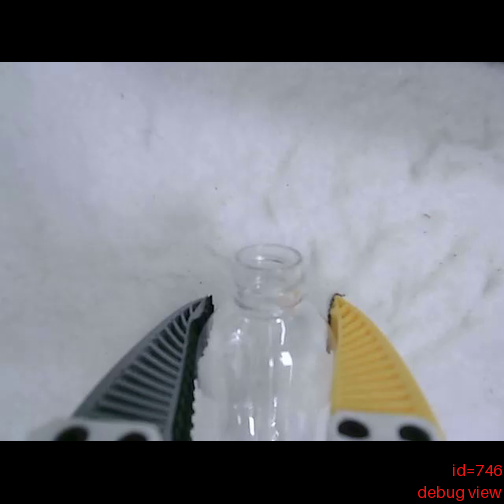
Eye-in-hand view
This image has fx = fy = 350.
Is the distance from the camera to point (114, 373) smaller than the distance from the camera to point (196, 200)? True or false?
True
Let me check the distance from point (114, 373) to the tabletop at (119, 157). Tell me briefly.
Straight-line distance, point (114, 373) to the tabletop at (119, 157): 7.6 cm.
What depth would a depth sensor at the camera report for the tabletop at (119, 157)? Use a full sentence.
The depth of the tabletop at (119, 157) is 13.2 cm.
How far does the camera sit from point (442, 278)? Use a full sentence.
The camera is separated from point (442, 278) by 13.6 cm.
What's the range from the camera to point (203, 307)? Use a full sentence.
The scene depth at point (203, 307) is 14.1 cm.
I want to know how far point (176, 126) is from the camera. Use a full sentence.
In camera coordinates, point (176, 126) has a depth of 13.0 cm.
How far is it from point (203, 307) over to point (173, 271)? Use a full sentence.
The estimated distance from point (173, 271) to point (203, 307) is 1.9 cm.
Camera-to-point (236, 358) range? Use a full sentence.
Point (236, 358) appears at a camera distance of 13.4 cm.
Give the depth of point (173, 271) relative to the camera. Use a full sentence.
From the viewpoint of this photo, point (173, 271) is 13.8 cm away.
